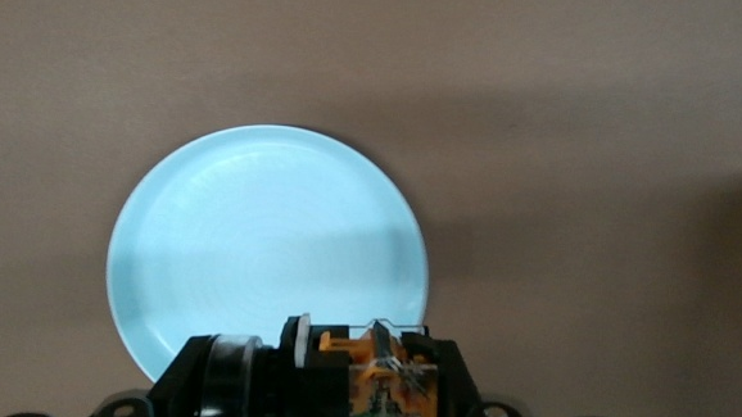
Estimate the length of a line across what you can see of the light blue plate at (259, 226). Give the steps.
Real size: about 17.8 cm
Edge pixels: (108, 271), (408, 208)
Apparent size = sqrt((408 - 108)^2 + (271 - 208)^2) = 307 px
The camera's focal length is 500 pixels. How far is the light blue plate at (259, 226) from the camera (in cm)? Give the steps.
Depth = focal length * real size / apparent size = 500 * 17.8 / 307 = 29.0 cm
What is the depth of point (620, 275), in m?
0.325
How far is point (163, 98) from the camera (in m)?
0.290
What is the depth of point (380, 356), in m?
0.132
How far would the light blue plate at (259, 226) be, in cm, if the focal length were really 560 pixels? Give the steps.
Depth = focal length * real size / apparent size = 560 * 17.8 / 307 = 32.5 cm
